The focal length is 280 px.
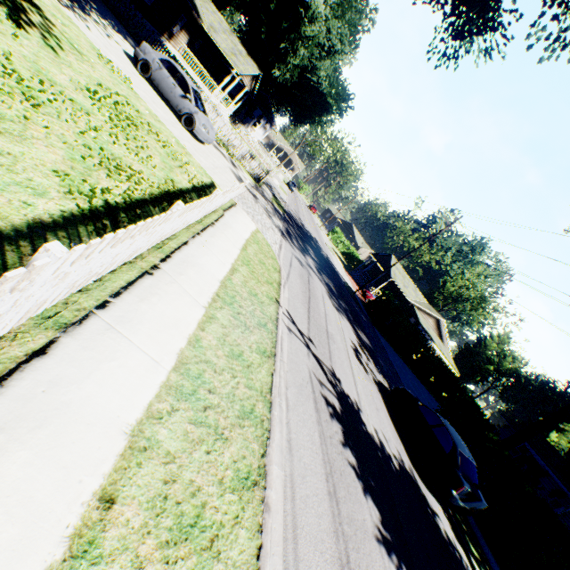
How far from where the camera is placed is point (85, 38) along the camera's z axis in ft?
33.3

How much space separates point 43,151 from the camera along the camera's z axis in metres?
4.58

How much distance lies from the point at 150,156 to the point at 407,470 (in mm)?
12189

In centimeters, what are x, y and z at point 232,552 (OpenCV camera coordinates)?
(-53, 274, 292)

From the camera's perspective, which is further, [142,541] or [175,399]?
[175,399]

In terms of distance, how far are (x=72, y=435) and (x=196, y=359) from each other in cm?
190

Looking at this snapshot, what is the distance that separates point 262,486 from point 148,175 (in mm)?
7229

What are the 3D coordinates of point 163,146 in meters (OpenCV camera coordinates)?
(-4.07, -4.64, 9.55)

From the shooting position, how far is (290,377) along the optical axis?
6.66 meters

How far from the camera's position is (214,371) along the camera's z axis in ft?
14.5

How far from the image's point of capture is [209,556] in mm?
2723

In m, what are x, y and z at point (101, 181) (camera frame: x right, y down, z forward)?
(-3.47, -1.96, 5.38)

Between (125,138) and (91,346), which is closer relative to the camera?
(91,346)

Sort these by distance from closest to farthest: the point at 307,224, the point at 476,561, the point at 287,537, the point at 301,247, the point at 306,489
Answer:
the point at 287,537, the point at 306,489, the point at 476,561, the point at 301,247, the point at 307,224

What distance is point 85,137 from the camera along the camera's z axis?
233 inches

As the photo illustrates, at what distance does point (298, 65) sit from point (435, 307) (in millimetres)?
61319

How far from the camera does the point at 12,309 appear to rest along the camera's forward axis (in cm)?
215

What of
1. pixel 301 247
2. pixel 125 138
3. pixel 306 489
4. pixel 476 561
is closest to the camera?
pixel 306 489

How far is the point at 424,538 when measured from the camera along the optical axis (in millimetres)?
6988

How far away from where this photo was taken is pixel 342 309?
18203mm

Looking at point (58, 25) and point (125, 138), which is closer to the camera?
point (125, 138)

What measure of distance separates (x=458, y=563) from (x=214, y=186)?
14.5 meters

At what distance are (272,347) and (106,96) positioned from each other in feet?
27.8
